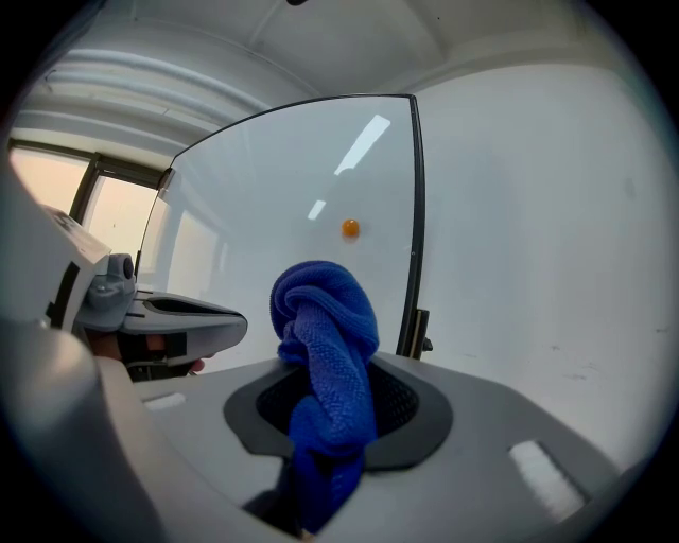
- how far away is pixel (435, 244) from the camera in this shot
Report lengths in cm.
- 55.4 cm
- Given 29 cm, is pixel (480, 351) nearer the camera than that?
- nope
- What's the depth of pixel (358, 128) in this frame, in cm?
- 31.7 cm
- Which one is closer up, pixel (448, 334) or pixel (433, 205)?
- pixel (448, 334)
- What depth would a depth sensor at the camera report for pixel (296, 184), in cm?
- 31.9 cm
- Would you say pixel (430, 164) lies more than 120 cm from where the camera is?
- nope
